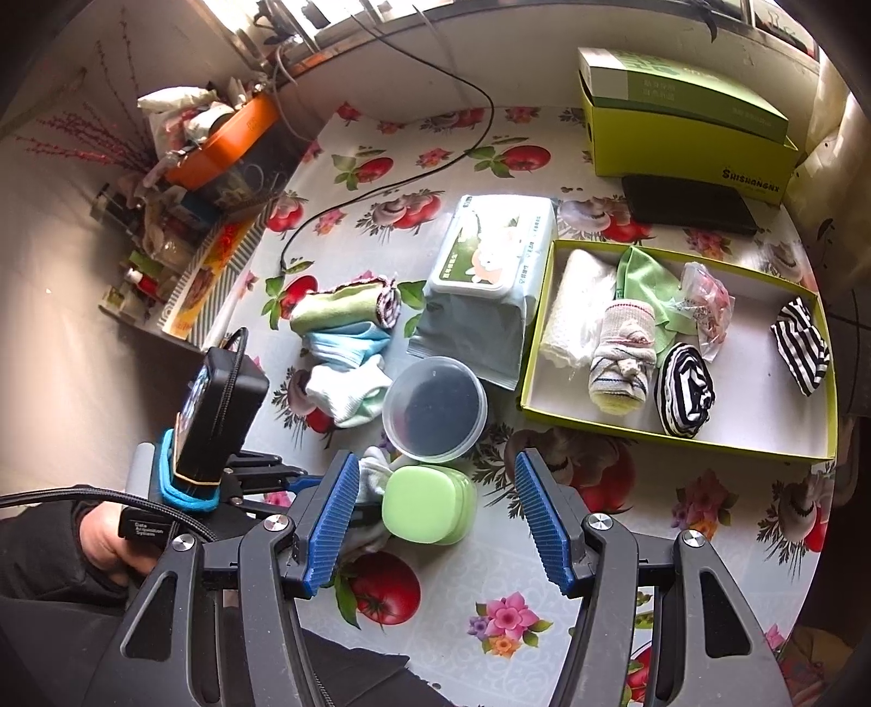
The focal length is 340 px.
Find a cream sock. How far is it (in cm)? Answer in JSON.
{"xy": [349, 396], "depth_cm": 26.2}
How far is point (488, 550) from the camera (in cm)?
22.2
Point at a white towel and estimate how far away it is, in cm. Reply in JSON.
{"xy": [570, 340], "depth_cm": 23.2}
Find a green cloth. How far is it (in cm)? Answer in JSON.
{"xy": [642, 278], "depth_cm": 22.4}
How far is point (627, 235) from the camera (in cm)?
27.5
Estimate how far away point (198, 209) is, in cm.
56.9
